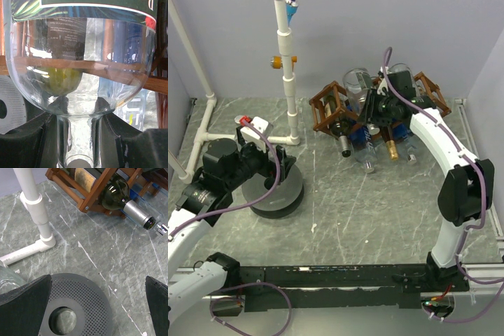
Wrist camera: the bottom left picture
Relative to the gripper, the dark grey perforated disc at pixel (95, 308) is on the left.
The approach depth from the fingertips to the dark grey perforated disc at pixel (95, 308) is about 5.5 cm.
